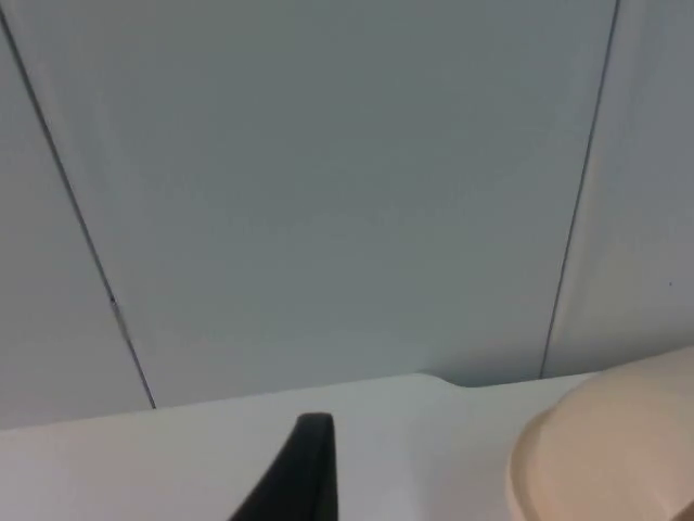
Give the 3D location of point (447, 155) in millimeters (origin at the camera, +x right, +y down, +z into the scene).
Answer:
(75, -91, 521)

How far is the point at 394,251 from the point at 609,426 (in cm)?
24.8

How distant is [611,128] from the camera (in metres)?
0.53

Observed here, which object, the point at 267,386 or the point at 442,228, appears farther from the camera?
the point at 267,386

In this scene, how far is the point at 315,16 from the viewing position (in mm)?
439

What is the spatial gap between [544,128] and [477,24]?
0.345 feet

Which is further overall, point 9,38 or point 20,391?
point 20,391

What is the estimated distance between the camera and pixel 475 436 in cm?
61.5

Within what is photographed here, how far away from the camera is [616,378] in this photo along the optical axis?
398 mm

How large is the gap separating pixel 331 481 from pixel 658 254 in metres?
0.60

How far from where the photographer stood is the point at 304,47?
45.1cm

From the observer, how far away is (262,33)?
1.445 ft

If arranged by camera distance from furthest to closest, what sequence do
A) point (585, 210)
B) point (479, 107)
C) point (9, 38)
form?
point (585, 210), point (479, 107), point (9, 38)

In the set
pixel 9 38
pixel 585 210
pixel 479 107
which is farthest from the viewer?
pixel 585 210

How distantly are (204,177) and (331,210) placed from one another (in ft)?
0.34

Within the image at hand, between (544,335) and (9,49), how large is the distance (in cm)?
52.2

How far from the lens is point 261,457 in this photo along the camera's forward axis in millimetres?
606

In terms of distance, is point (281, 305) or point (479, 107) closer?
point (479, 107)

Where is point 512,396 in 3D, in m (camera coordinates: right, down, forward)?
(0.157, 0.121, 0.650)

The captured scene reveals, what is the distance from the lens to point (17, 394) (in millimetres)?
618

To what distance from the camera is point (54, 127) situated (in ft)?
1.51

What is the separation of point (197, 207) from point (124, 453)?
25.4 cm

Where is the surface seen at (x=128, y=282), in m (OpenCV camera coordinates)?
(-0.185, 0.008, 0.555)
